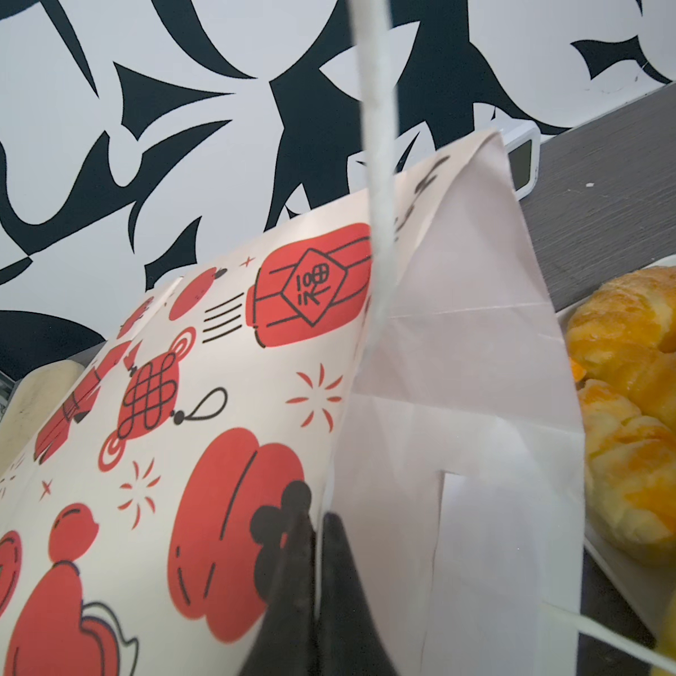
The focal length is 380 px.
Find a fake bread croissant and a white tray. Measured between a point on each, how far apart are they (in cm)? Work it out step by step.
Fake bread croissant: at (661, 501), depth ~ 17.8 cm
White tray: at (646, 585), depth ~ 18.9 cm
Offset across the image ~ 4.4 cm
Depth offset = 18.9 - 17.8 = 1.1 cm
Total distance = sqrt(offset across the image**2 + depth offset**2) = sqrt(4.4**2 + 1.1**2) = 4.5 cm
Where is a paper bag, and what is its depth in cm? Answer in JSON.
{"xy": [218, 428], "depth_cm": 13.5}
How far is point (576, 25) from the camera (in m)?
0.45
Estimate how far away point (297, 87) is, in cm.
41.5
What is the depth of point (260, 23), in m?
0.38
